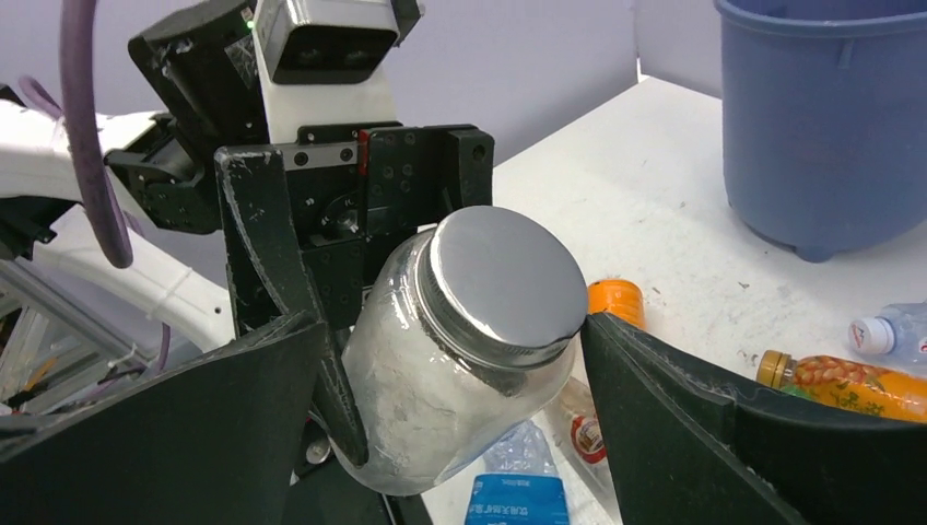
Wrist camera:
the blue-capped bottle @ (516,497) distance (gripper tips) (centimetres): 32.5
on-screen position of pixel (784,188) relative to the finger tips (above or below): above
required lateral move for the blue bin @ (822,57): right
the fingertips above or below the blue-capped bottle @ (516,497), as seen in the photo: above
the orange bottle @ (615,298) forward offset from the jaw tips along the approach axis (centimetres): 20.5
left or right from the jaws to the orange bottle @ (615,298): right
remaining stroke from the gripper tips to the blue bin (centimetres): 27.5
